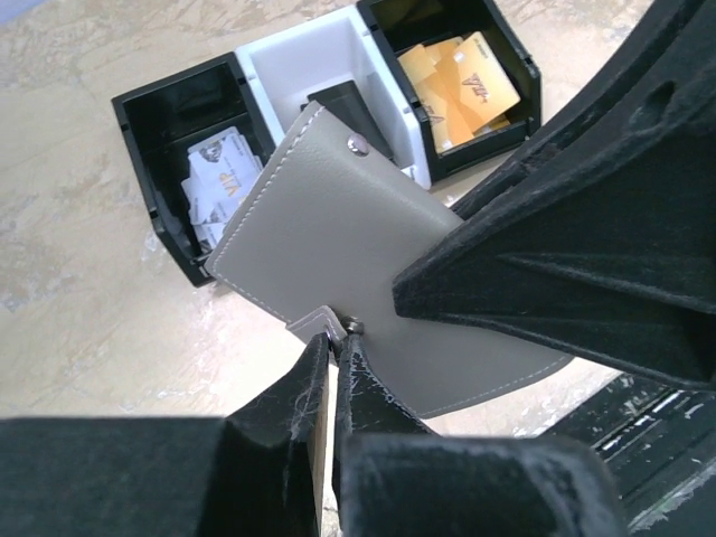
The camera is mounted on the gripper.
Q1. Quick check: fingertips to the grey card holder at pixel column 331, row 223, along the approach axis, how far?
A1. About 0.8 centimeters along the axis.

